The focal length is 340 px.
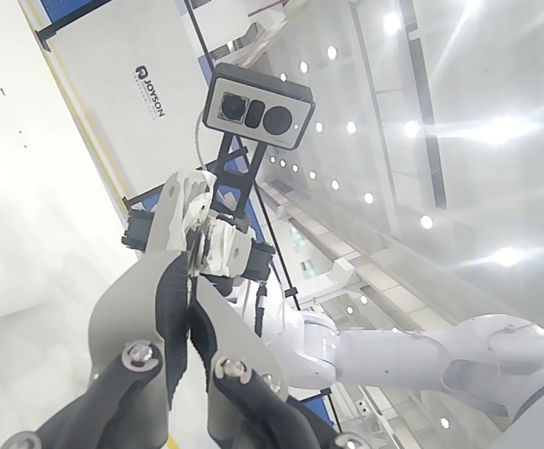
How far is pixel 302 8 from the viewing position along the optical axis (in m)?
5.980

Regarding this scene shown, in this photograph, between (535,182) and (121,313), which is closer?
(121,313)

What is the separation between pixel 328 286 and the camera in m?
6.789

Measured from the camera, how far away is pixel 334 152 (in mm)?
6829

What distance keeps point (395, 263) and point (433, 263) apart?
0.726 meters

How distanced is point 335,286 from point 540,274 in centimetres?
307.1

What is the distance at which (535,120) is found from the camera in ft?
12.760

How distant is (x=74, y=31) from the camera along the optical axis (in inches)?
98.01

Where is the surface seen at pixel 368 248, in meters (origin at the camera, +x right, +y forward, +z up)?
(1.752, 6.791, -0.463)

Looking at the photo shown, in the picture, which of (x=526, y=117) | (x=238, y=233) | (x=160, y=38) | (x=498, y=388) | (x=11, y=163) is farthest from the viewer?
(x=526, y=117)

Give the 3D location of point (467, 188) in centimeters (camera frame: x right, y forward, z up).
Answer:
(235.7, 481.3, 41.0)

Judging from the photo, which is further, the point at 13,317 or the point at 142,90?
the point at 142,90

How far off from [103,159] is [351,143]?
451.7 centimetres

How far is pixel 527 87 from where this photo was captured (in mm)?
3851

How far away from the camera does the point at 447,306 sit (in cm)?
563.0

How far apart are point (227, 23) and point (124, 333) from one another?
20.729 feet

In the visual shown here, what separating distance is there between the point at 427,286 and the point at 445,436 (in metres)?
2.311

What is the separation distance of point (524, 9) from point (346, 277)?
14.188 feet

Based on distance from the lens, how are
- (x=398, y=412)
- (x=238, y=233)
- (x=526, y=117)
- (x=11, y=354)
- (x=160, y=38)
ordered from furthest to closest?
1. (x=398, y=412)
2. (x=526, y=117)
3. (x=160, y=38)
4. (x=11, y=354)
5. (x=238, y=233)

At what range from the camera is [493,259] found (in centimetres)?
481.7

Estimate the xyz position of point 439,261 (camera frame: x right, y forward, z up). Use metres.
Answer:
(2.437, 5.573, -0.566)

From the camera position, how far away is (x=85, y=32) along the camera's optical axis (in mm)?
2507

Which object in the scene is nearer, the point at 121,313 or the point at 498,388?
the point at 121,313
